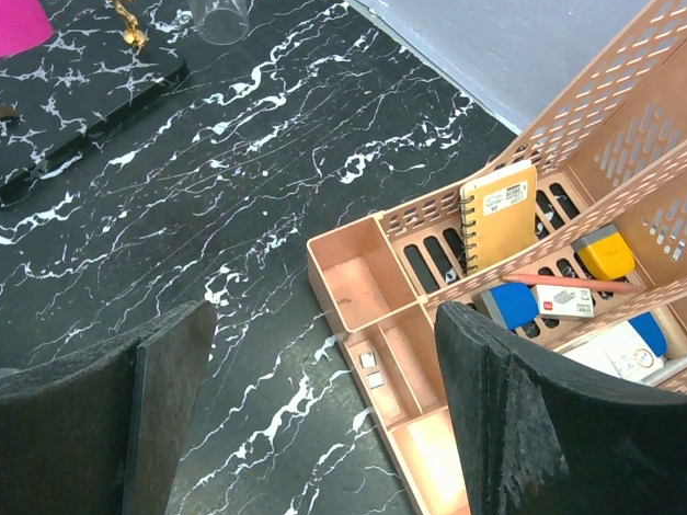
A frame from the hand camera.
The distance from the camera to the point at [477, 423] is 10.9 centimeters.
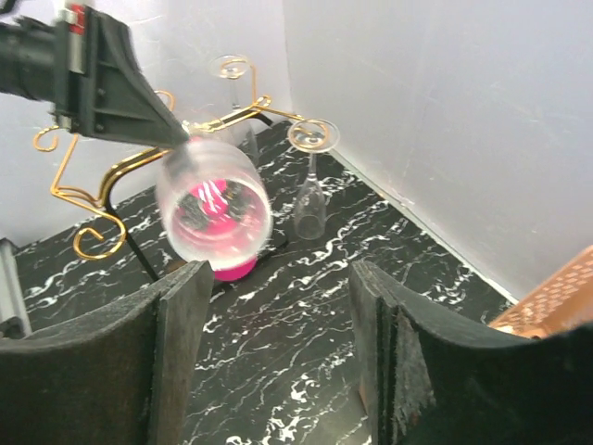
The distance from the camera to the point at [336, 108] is 83.3 centimeters.
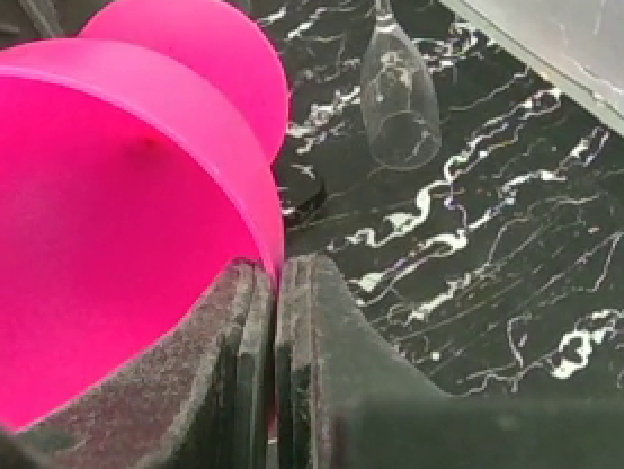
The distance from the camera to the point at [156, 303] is 19.4 centimeters.
